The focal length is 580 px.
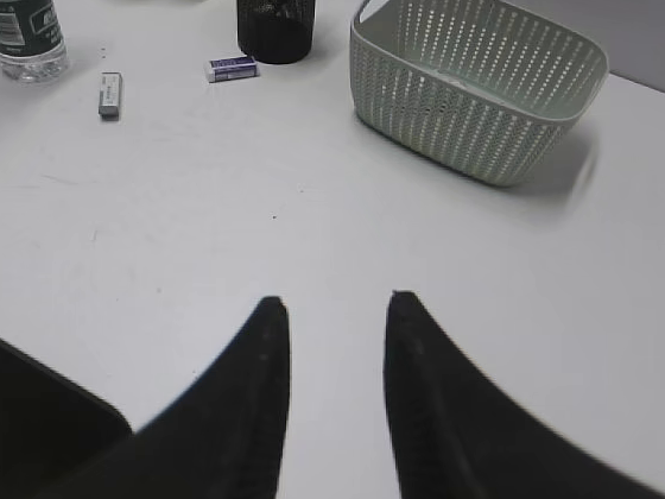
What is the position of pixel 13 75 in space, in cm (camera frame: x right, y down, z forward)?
(-28.0, -15.3, 51.6)

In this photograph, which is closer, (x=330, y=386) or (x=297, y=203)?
(x=330, y=386)

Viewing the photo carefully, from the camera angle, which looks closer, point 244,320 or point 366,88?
point 244,320

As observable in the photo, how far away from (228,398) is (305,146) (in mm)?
441

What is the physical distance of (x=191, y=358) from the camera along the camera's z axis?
1.247 feet

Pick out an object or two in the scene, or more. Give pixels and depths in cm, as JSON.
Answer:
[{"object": "basket", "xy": [477, 77], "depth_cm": 57.7}]

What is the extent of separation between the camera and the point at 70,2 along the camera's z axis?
60.0 cm

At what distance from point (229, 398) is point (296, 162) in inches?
16.75

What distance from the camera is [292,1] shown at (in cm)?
53.0

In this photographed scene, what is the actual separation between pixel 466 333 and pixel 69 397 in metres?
0.261

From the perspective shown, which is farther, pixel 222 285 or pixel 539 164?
pixel 539 164

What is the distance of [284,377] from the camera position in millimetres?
106

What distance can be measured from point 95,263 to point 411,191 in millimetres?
250

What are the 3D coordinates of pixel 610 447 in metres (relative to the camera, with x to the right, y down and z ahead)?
(0.173, 0.123, 0.368)

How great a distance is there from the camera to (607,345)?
41.3 centimetres

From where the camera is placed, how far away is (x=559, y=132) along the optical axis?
0.443 m

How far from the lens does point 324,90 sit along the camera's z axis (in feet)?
1.831

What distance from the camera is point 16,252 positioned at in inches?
16.39
